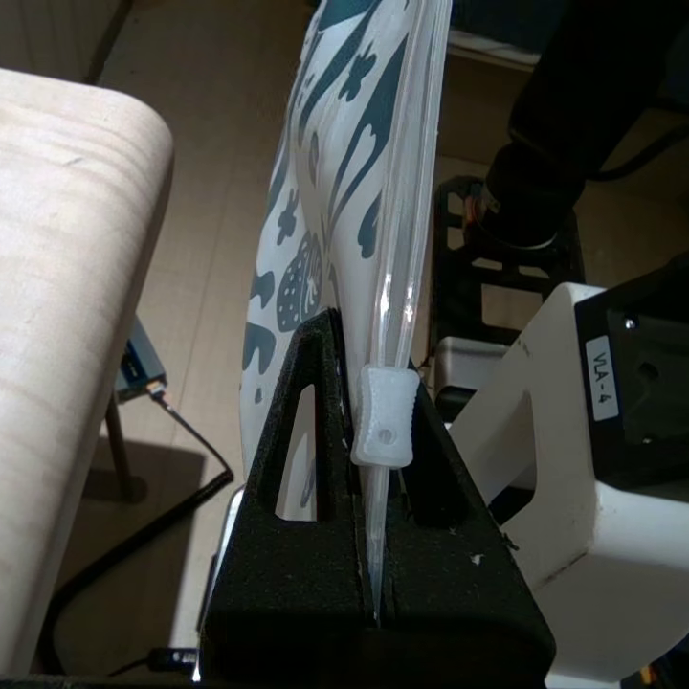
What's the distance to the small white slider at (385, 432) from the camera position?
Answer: About 9.1 centimetres.
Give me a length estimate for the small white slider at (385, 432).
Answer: Best guess, 1.5 centimetres.
